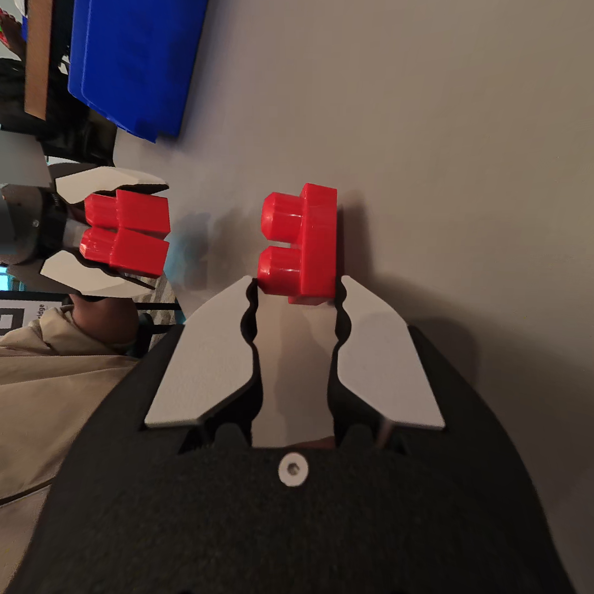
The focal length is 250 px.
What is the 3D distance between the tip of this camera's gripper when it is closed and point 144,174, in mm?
177

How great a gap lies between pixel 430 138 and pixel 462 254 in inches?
2.41

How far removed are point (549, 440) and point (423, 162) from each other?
12.8 centimetres

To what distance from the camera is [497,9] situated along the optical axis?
0.107 metres

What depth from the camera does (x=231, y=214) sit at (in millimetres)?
245

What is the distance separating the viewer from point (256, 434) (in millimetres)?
206

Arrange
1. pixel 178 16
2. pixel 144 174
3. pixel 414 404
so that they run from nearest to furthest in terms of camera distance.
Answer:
1. pixel 414 404
2. pixel 144 174
3. pixel 178 16

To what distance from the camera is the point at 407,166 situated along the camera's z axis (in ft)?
0.428

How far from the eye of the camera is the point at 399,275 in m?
0.132

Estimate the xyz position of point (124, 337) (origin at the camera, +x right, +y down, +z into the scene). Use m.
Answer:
(-0.348, 0.081, 0.502)

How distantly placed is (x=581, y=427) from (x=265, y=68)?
30.4 cm

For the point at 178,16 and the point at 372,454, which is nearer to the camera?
the point at 372,454

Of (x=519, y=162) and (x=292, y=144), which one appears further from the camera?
(x=292, y=144)

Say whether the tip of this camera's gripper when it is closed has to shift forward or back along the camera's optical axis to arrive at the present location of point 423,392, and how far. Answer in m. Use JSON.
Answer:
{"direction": "back", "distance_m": 0.075}

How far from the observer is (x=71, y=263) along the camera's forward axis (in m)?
0.207

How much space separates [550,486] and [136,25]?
47.6 centimetres

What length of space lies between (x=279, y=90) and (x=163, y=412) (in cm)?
24.3

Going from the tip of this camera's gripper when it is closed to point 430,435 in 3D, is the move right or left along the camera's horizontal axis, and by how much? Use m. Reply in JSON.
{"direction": "right", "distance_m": 0.032}

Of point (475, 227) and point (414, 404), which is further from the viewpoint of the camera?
point (475, 227)

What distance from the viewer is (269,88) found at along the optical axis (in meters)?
0.211

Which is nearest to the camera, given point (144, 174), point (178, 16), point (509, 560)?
point (509, 560)

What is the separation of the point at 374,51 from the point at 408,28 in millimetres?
20

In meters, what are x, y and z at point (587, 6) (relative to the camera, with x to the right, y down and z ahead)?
(0.104, -0.104, 0.089)

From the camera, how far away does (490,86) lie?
0.353 feet

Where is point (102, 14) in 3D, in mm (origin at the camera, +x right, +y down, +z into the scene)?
(-191, -277, 245)

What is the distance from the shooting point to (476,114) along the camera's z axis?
0.364ft

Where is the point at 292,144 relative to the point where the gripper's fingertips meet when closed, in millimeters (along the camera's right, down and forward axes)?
(-3, -107, 47)
